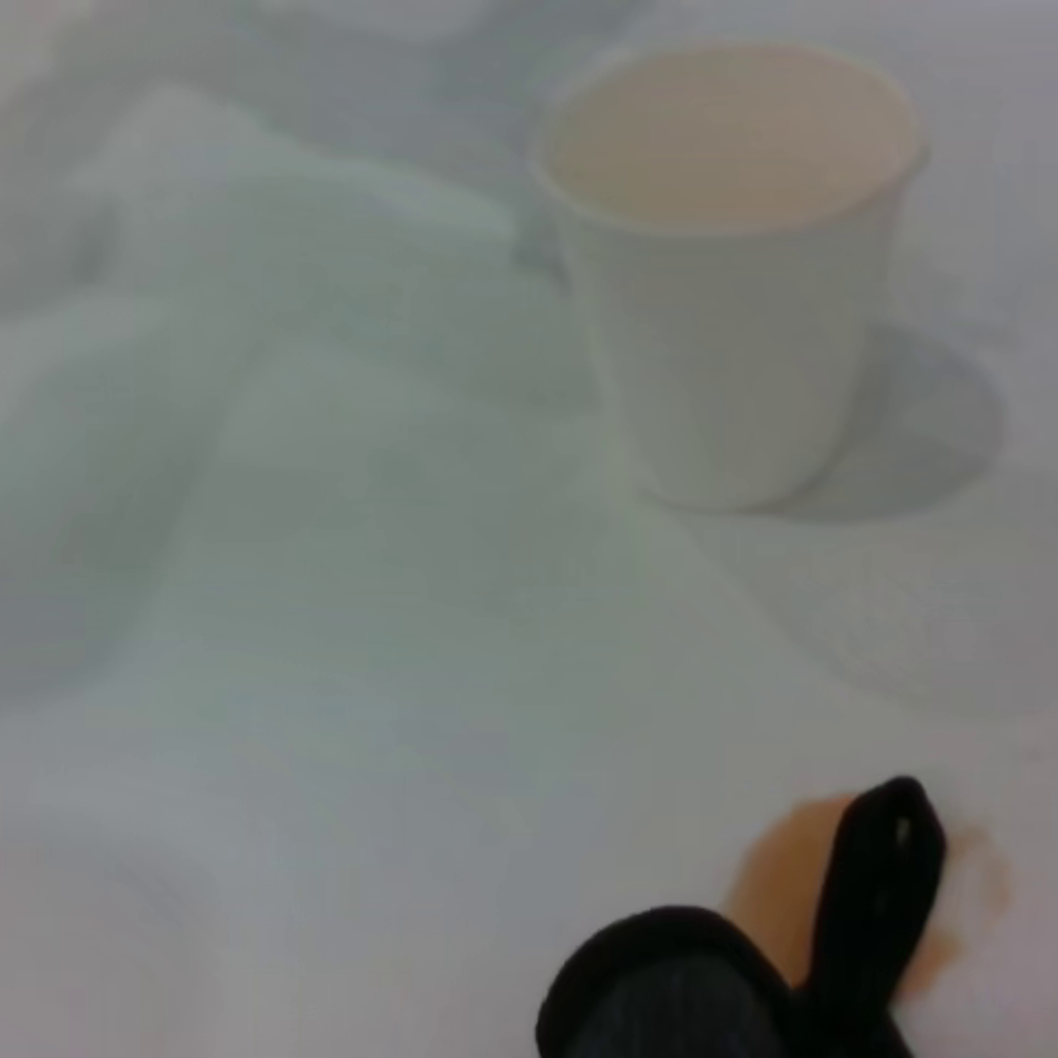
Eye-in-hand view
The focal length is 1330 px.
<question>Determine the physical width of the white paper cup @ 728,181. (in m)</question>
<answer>Roughly 0.061 m.</answer>
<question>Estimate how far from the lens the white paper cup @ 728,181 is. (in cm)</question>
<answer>It's 29.0 cm away.</answer>
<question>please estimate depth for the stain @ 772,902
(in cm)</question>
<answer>Maybe 24.0 cm.</answer>
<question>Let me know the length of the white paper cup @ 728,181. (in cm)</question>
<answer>Probably 9.6 cm.</answer>
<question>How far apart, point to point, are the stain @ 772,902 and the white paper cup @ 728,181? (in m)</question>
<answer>Close to 0.150 m.</answer>
